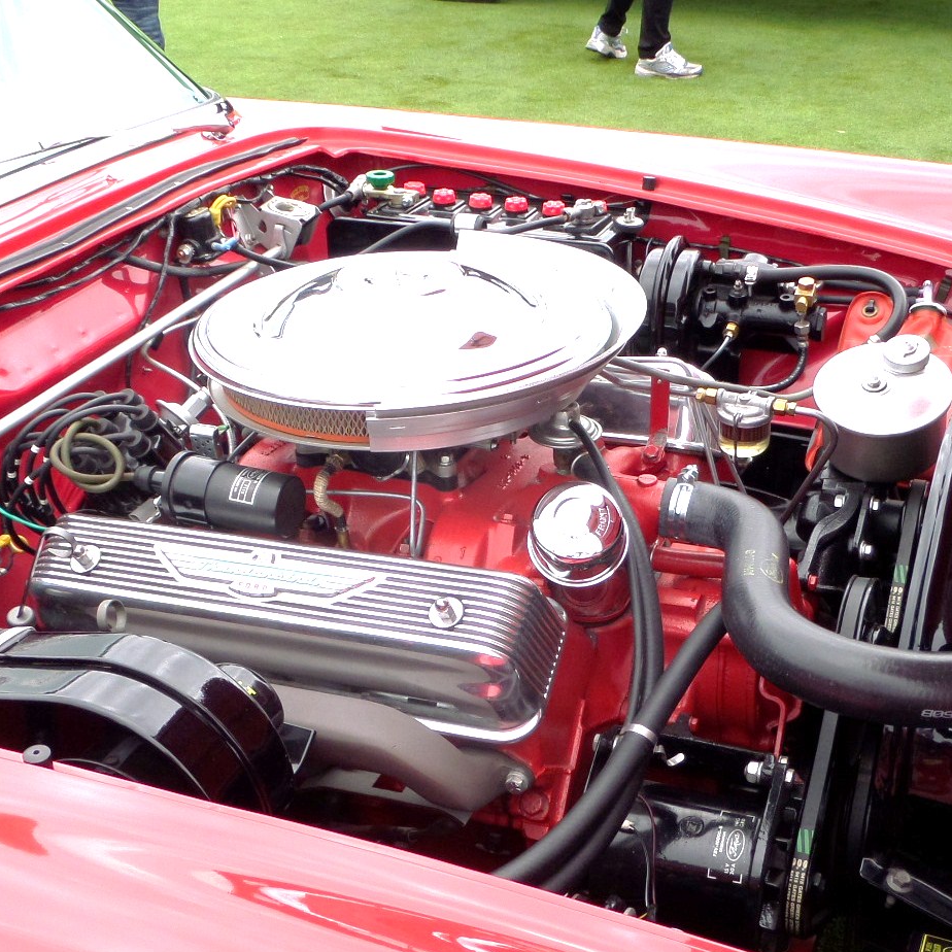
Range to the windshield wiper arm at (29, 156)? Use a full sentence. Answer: The windshield wiper arm at (29, 156) has a depth from the camera of 164 cm.
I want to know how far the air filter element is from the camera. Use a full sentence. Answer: The camera sees the air filter element at a depth of 129 cm.
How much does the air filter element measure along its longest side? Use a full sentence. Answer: In real life, the air filter element is about 42 cm long.
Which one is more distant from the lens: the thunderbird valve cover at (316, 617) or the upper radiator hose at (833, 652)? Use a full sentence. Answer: Between the thunderbird valve cover at (316, 617) and the upper radiator hose at (833, 652), the greater distance from the camera belongs to the thunderbird valve cover.
